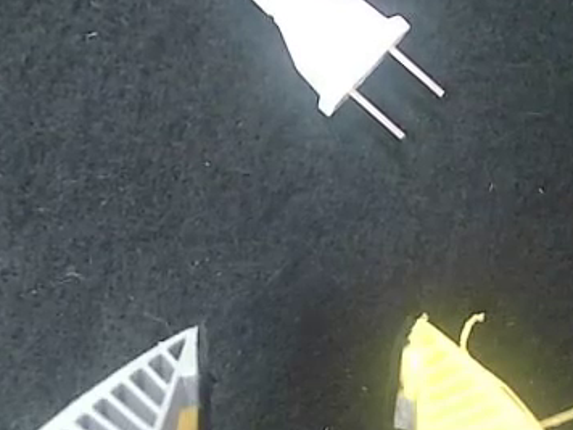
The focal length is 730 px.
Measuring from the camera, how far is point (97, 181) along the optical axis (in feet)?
0.548

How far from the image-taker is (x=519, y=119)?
0.172 meters

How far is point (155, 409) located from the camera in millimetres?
106

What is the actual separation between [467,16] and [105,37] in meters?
0.085

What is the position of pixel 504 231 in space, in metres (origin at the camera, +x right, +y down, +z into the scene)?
(0.050, 0.004, 0.168)

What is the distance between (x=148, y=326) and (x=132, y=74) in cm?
5.8

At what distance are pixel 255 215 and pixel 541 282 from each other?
0.067 metres

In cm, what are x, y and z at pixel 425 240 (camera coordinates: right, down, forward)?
(3.2, 0.6, 16.7)

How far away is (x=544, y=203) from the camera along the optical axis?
0.169 m

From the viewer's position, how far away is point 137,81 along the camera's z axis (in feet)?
0.561

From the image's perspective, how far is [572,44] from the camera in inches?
6.92

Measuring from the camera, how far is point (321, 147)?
0.557 feet

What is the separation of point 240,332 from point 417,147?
59 millimetres

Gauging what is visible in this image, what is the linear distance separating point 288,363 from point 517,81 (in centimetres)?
8.4

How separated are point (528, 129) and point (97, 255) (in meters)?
0.103

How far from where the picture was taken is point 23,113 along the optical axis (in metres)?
0.169

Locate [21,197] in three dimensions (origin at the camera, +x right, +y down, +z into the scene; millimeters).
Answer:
(-60, -4, 166)

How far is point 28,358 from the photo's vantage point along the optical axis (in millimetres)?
160
